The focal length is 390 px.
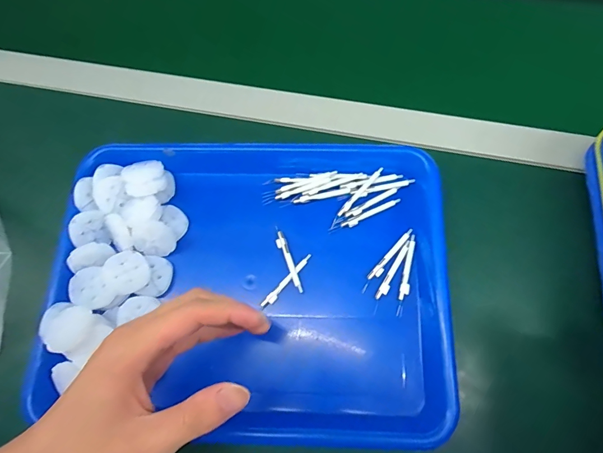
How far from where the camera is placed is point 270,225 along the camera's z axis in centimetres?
35.8

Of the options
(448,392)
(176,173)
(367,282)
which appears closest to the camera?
(448,392)

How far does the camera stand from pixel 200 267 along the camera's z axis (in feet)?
1.148

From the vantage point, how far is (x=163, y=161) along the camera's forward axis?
375mm

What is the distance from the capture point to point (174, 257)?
35.5cm

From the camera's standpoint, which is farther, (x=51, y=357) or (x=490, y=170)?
(x=490, y=170)

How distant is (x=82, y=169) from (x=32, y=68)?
28.1 centimetres

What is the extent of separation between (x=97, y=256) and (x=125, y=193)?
6.4 centimetres

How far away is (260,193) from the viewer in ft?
1.215

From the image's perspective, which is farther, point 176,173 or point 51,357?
point 176,173

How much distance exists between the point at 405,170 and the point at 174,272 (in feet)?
0.761

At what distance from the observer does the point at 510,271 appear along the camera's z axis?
0.350 m

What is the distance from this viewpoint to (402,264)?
1.108 feet

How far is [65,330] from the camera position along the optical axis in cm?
31.2

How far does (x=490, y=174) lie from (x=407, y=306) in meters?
0.154

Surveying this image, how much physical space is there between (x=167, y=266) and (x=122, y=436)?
0.538ft

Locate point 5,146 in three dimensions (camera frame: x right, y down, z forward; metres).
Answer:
(-0.363, -0.098, 0.487)

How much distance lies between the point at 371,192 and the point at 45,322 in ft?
0.969

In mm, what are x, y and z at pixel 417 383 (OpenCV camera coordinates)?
(92, 124, 300)

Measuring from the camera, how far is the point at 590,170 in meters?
0.332

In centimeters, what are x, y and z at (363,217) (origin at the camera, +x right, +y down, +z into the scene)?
(5.8, -0.8, 35.4)

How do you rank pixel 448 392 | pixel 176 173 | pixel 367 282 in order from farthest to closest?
pixel 176 173 → pixel 367 282 → pixel 448 392

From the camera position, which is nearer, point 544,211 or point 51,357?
point 51,357
